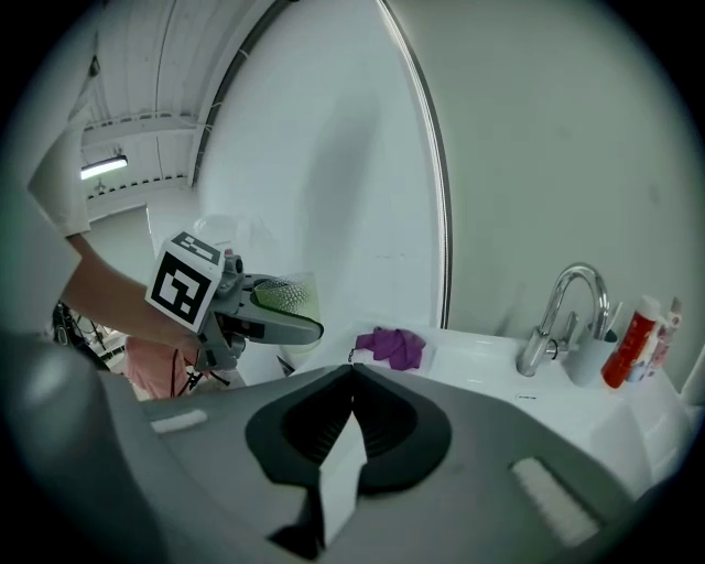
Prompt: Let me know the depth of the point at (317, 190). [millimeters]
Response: 530

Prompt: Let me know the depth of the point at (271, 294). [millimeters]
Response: 180

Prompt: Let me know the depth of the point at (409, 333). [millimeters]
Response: 425

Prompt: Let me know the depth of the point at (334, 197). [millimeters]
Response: 499

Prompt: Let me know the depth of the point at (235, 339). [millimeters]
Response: 168

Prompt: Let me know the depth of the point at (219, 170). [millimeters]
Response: 1122

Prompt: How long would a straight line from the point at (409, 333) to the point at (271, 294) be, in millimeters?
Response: 368

